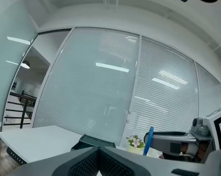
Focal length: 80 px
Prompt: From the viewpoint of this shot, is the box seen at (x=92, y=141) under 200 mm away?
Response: no

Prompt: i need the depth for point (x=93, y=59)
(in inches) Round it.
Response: 43 in

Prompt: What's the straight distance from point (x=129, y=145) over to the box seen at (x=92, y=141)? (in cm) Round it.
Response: 34 cm

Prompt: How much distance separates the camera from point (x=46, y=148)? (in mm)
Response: 294 mm

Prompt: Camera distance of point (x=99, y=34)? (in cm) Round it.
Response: 128 cm

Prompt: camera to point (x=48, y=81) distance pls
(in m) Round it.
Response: 0.97 m

